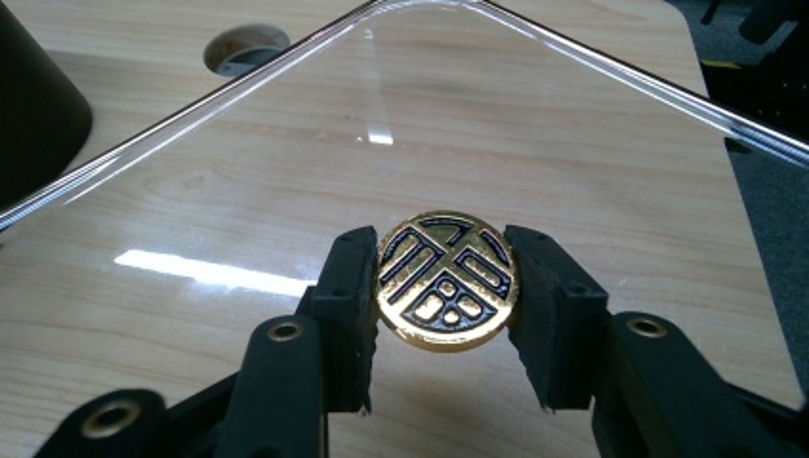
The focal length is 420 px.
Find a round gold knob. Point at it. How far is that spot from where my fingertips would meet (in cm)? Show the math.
Where the fingertips would meet: at (436, 253), depth ~ 11.2 cm
Round gold knob: at (447, 281), depth ~ 8.9 cm
Forward = object depth - fingertip depth = 8.9 - 11.2 = -2.3 cm
Right of the fingertips ~ 0.0 cm
Down from the fingertips ~ 0.5 cm
Total distance = sqrt(forward**2 + right**2 + down**2) = sqrt((-2.3)**2 + 0.0**2 + 0.5**2) = 2.4 cm
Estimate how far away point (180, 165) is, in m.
0.196
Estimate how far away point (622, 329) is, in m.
0.068
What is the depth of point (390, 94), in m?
0.218
